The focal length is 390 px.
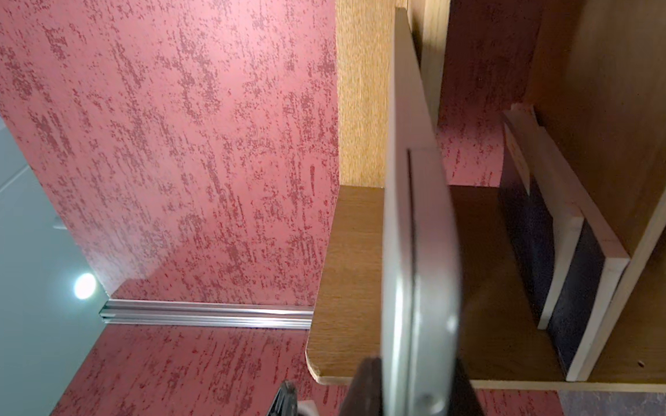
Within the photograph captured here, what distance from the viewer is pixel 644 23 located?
210 mm

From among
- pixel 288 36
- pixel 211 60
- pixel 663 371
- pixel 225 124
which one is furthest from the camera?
pixel 225 124

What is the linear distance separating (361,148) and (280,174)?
230mm

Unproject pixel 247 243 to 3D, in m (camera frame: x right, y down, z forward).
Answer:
(-0.157, 0.059, 0.825)

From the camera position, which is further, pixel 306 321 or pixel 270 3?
pixel 306 321

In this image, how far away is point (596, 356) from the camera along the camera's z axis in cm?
29.5

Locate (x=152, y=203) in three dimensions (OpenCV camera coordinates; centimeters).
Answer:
(-31.5, -1.5, 78.4)

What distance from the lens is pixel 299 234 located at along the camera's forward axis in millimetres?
791

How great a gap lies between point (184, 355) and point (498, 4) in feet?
2.872

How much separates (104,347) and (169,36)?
67.2 cm

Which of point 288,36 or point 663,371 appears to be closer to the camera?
point 663,371

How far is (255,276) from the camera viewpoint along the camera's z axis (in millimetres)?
893

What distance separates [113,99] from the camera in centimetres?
64.6

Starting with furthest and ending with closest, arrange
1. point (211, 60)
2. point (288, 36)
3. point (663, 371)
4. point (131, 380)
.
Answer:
point (131, 380), point (211, 60), point (288, 36), point (663, 371)

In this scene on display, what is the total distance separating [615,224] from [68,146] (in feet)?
2.582

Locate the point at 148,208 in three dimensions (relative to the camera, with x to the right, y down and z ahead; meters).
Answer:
(-0.326, -0.005, 0.795)

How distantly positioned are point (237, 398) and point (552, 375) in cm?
66.9

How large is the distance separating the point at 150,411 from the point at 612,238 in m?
0.862

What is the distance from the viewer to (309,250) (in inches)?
32.17

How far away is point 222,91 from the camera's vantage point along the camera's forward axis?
610mm

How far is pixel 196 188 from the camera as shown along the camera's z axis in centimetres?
74.5

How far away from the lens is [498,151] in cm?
60.5

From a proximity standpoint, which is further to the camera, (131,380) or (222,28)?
(131,380)
